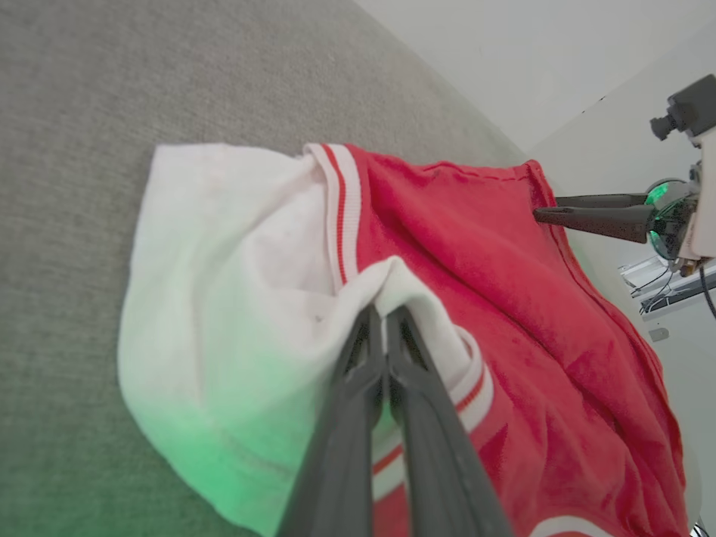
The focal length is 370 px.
1. What distance is there between the spot at 67,80 and the spot at 164,432?
A: 19 centimetres
B: 10 centimetres
C: 38 centimetres
B
2. I'd like the distance from the camera to the spot at 612,131.
A: 120 centimetres
B: 73 centimetres
B
3. Is the spot at 587,144 nearer to the point the photo was taken from than the spot at 18,78?
A: Yes
B: No
B
4. what depth is the spot at 533,200 at
A: 32 centimetres
B: 54 centimetres
A
5. Say the depth of the spot at 67,80.
A: 7 centimetres
B: 11 centimetres
B
